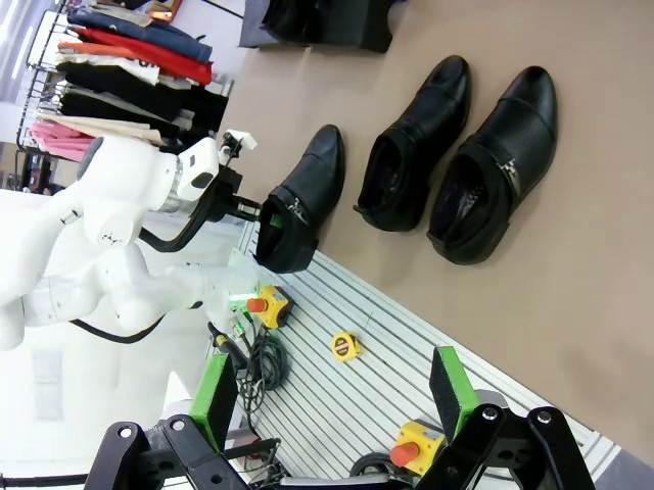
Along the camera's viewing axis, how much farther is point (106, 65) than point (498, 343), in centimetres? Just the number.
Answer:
90.1
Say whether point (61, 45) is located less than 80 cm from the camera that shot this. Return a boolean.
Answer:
false
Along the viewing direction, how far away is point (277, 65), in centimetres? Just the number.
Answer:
81.3
